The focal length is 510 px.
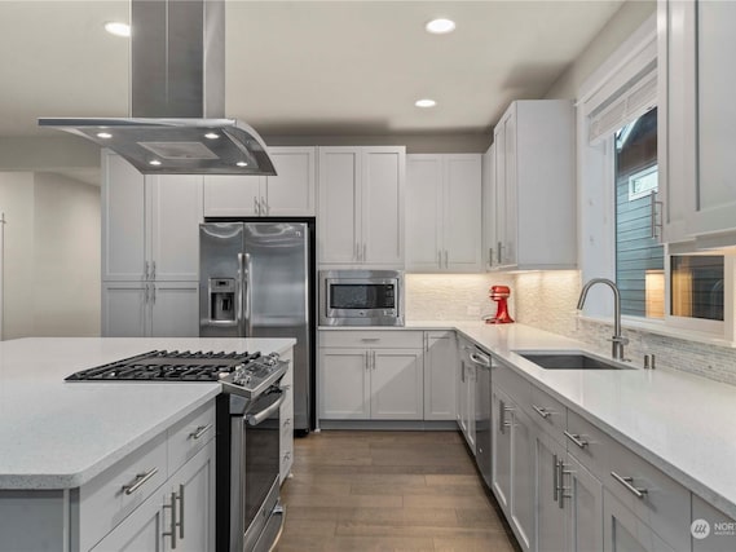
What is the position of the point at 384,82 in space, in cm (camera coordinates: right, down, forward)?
(12, -138, 360)

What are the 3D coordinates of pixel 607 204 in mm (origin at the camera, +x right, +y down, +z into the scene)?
(1443, -429, 3040)

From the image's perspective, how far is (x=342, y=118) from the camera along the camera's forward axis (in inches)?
173

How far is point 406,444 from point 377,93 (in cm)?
273

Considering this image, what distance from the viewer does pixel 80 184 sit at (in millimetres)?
7142

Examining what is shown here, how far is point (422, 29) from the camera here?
2849mm

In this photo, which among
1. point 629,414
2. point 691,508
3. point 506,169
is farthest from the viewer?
point 506,169

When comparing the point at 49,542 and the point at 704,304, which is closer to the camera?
the point at 49,542

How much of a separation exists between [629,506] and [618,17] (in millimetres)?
2480

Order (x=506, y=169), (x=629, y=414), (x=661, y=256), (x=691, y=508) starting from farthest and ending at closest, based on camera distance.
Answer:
(x=506, y=169) > (x=661, y=256) > (x=629, y=414) > (x=691, y=508)

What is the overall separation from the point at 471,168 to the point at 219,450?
3590mm

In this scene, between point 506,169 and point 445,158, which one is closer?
point 506,169

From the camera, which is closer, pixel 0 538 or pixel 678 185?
pixel 0 538

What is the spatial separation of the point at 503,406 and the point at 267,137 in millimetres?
3466

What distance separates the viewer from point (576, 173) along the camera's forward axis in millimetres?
3191

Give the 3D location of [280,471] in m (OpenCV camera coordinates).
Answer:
(-0.47, 1.05, 2.74)

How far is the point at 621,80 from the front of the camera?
2.58 meters

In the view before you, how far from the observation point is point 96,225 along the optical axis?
7651 mm

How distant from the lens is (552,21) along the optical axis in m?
2.75

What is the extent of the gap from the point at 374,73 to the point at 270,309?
198 centimetres

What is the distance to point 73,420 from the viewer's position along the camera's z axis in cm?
133

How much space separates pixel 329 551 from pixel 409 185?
320 centimetres

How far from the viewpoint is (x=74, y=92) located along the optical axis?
12.6ft
